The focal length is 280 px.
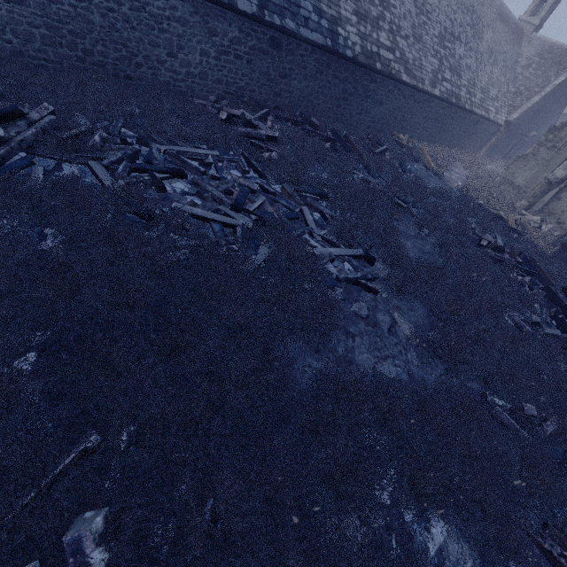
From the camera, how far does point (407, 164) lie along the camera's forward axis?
14.4m

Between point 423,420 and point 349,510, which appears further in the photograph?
point 423,420

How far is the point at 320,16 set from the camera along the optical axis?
402 inches

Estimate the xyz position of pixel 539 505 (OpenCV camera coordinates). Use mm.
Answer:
(3696, 3199, 4086)

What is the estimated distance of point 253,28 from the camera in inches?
353

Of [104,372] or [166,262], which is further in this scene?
[166,262]

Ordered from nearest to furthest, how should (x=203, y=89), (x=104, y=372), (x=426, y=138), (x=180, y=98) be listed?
(x=104, y=372)
(x=180, y=98)
(x=203, y=89)
(x=426, y=138)

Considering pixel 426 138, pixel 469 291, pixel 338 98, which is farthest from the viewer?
pixel 426 138

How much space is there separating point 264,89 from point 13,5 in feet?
22.7

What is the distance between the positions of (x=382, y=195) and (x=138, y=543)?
989 cm

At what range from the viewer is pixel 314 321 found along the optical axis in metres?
4.77

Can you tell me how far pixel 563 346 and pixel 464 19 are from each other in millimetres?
21911

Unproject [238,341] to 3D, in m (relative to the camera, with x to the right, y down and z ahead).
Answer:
(-0.61, 0.79, 3.88)

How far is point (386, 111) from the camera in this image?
49.0 ft

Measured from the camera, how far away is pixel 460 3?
696 inches

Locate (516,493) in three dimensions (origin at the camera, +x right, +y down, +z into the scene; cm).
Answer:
(320, 287, 389)

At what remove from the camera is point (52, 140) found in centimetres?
533

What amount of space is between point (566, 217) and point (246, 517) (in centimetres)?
2027

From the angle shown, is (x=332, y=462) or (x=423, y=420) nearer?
(x=332, y=462)

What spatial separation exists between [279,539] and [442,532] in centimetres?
217

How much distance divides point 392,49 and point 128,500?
1768 centimetres

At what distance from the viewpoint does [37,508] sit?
7.20ft

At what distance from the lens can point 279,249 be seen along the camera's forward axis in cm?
555
